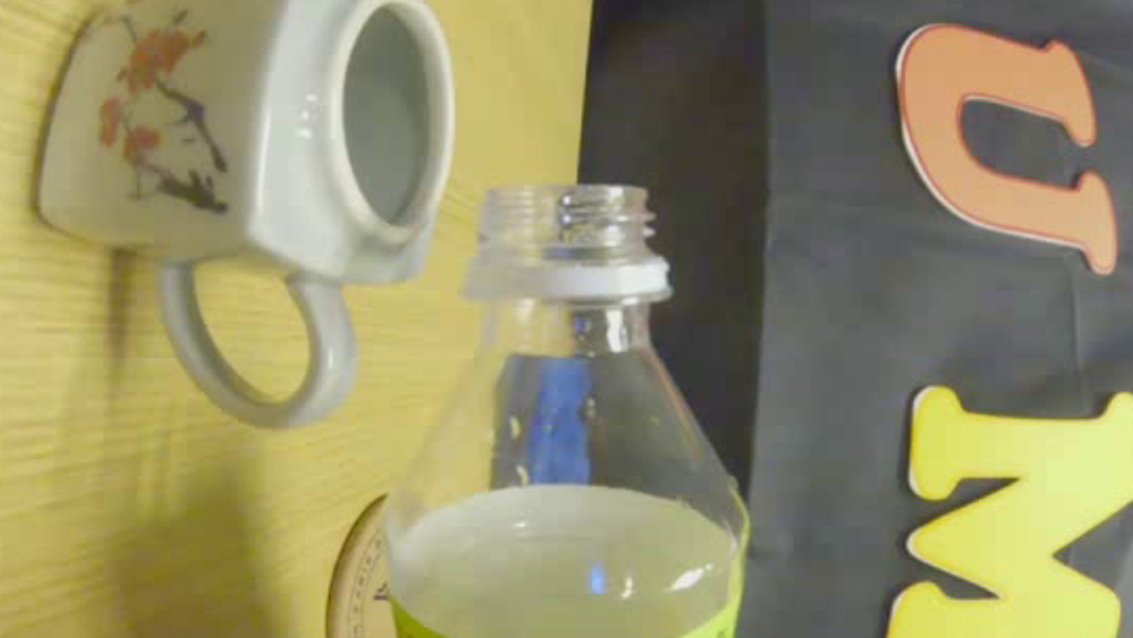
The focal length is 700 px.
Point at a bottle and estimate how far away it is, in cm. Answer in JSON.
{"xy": [561, 506], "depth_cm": 9.9}
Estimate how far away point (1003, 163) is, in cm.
60.0
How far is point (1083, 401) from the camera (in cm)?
58.4
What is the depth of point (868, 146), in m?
0.62
